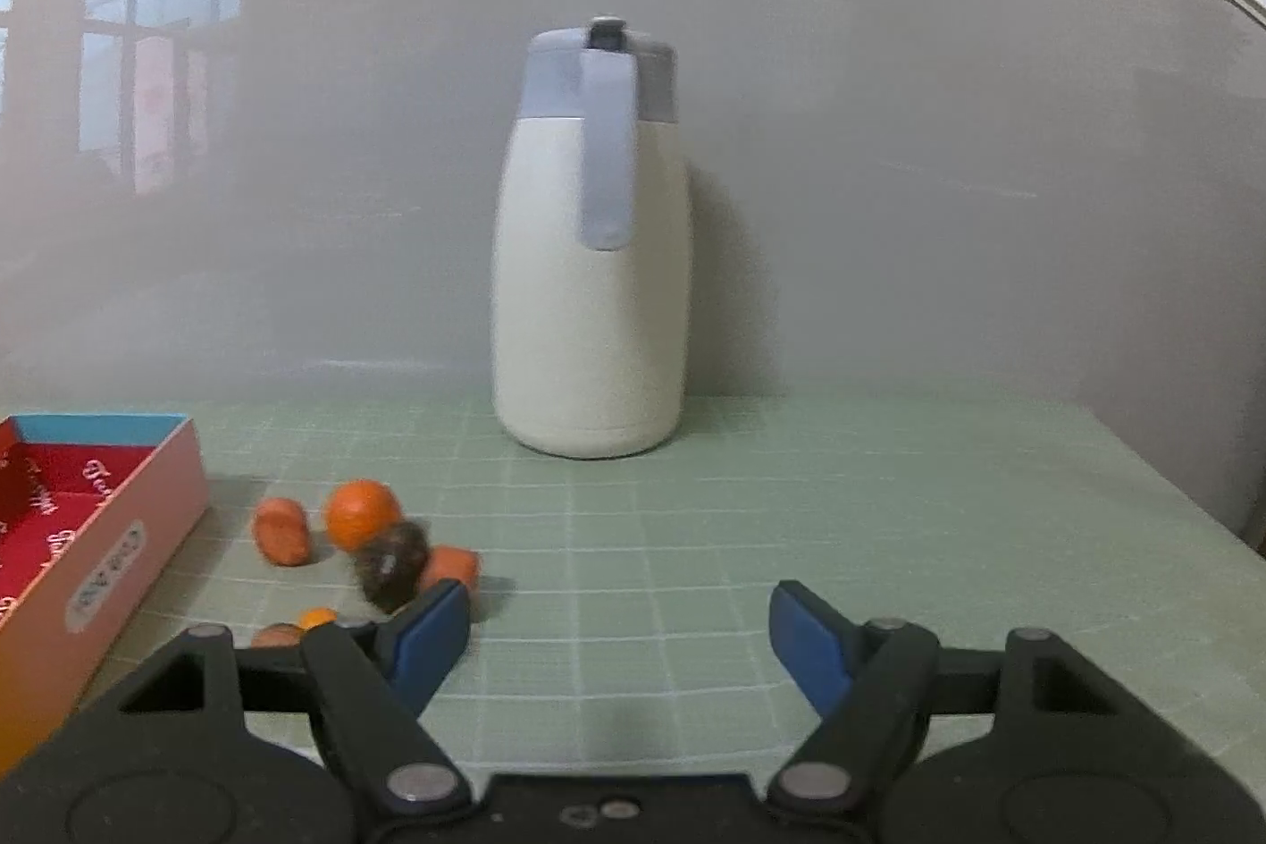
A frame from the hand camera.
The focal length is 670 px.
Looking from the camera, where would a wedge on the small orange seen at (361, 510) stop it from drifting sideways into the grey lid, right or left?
Right.
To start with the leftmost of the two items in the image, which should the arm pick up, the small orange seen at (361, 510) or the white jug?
The small orange.
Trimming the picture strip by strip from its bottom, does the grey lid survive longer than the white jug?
Yes.
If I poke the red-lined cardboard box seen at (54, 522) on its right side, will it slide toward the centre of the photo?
No.
